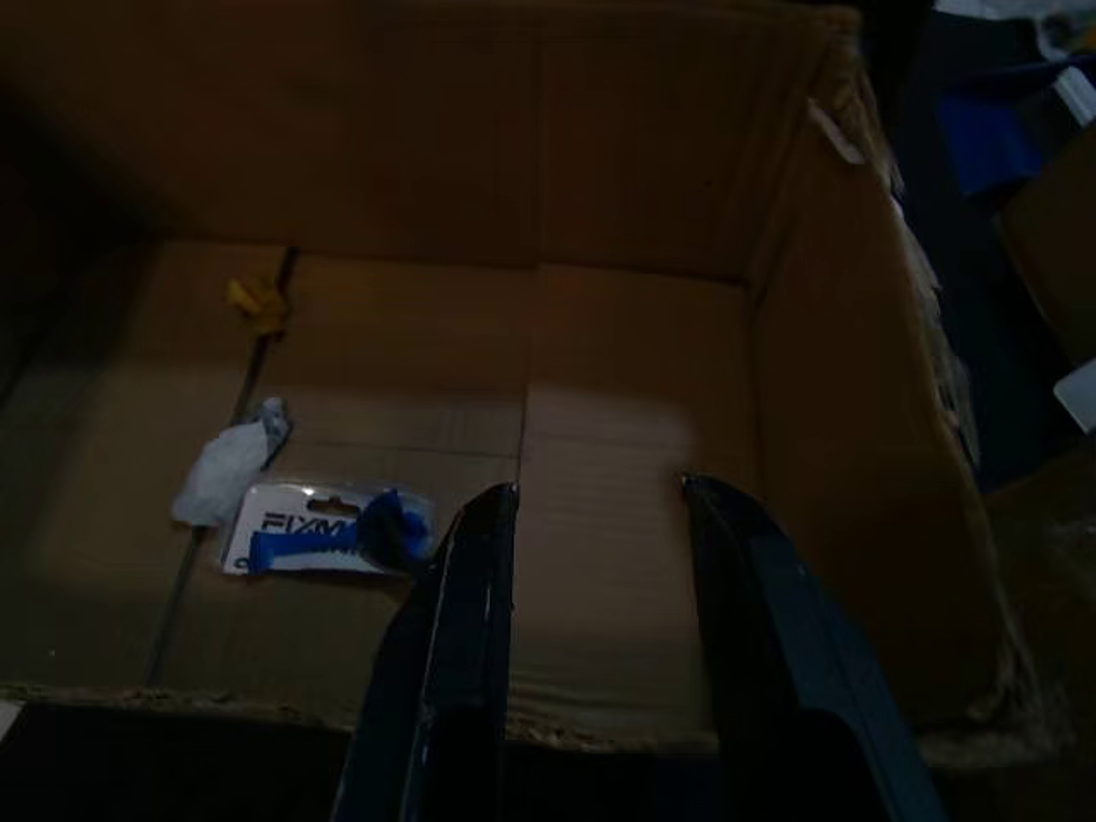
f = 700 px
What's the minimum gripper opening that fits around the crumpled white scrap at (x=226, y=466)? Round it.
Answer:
3 cm
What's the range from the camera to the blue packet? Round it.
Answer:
34 cm
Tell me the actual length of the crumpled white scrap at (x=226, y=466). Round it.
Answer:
8 cm
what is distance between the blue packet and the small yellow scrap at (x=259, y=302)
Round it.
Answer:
15 cm
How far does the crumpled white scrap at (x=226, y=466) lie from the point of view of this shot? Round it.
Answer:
36 cm
